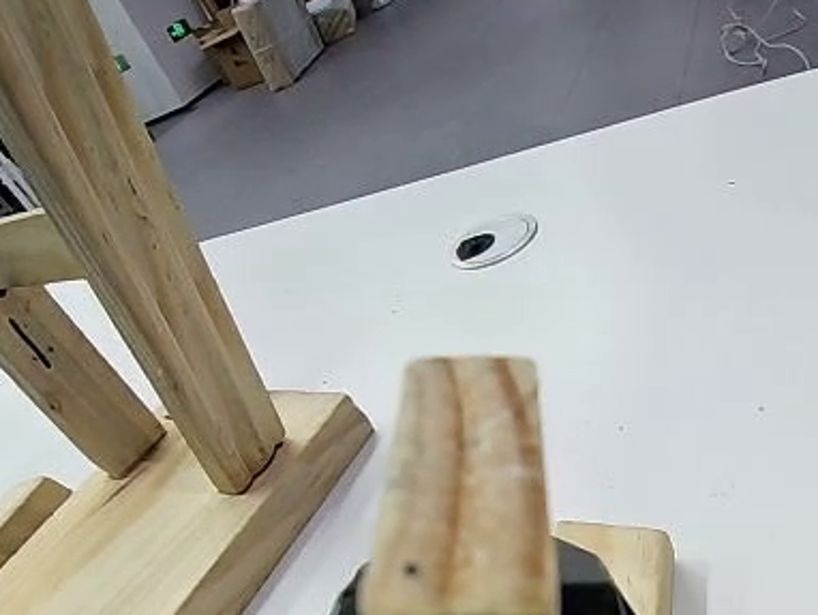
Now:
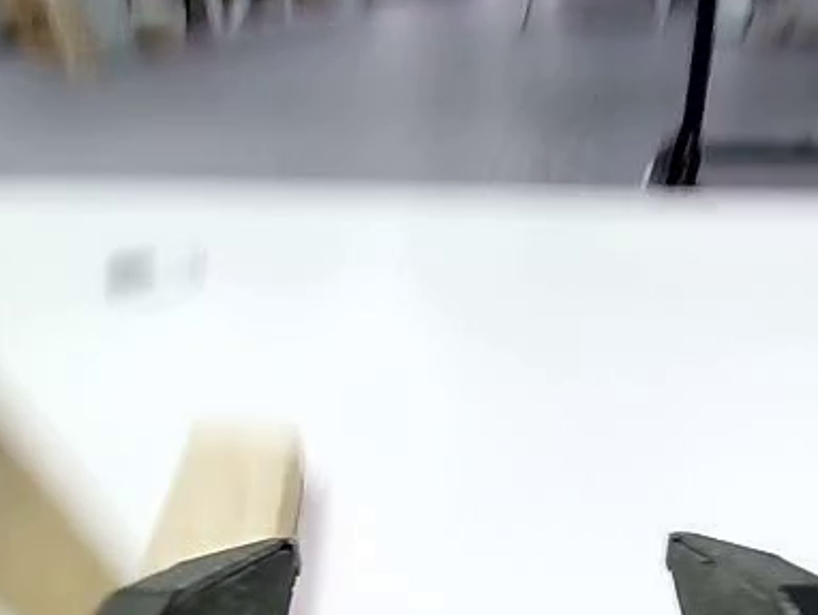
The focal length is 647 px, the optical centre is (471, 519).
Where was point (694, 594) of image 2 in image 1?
on the gripper
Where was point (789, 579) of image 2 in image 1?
on the gripper
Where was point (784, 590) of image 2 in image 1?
on the gripper
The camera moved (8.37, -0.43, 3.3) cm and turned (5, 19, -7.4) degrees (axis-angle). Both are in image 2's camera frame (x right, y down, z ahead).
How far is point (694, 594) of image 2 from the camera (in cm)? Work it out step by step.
Match in image 1: it moves with the camera, so can't triangulate
Depth by eye ~ 9.3 cm
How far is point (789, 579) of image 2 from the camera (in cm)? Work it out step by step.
Match in image 1: it moves with the camera, so can't triangulate
Depth by eye ~ 7.4 cm
